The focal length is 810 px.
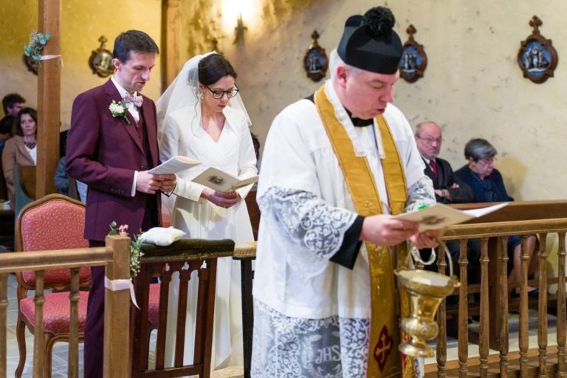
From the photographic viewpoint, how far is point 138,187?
12.3 feet

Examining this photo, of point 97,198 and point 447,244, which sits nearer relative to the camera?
point 97,198

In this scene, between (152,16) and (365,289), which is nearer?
(365,289)

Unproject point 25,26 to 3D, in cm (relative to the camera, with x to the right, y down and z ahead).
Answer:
(-312, -196, 979)

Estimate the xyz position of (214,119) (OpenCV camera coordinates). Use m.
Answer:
(-0.37, -0.37, 4.33)

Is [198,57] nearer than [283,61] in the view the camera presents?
Yes

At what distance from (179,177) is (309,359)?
1.82 m

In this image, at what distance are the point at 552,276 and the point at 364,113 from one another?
4672 millimetres

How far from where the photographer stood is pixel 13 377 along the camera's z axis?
4.67 metres

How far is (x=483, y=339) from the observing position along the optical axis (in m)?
4.07

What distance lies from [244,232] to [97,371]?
1088 millimetres

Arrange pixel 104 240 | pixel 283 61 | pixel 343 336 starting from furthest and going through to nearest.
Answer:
1. pixel 283 61
2. pixel 104 240
3. pixel 343 336

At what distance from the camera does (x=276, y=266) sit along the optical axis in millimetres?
2637

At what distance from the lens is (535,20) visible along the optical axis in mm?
6645

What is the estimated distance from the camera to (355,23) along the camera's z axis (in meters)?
2.63

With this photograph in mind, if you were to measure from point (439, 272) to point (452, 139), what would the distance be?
384 cm

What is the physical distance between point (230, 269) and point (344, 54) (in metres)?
1.97

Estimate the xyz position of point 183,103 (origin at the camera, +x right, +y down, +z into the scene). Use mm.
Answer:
(-523, -446, 4238)

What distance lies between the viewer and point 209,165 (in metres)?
4.23

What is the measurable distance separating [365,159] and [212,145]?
1.70 m

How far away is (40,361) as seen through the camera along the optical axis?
117 inches

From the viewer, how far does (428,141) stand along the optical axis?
6.58 meters

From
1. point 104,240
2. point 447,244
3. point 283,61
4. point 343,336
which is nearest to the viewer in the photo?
point 343,336
